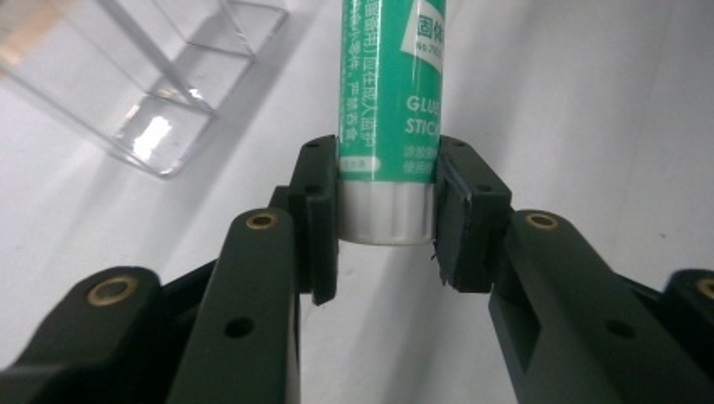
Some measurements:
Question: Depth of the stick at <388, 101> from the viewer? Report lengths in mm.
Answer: That's 67 mm.

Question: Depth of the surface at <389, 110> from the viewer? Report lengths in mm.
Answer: That's 67 mm.

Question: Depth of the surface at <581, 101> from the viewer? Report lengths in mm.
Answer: That's 145 mm.

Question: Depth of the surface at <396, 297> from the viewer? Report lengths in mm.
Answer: That's 137 mm.

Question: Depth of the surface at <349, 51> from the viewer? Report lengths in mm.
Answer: That's 70 mm.

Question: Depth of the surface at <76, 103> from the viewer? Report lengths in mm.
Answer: That's 236 mm.

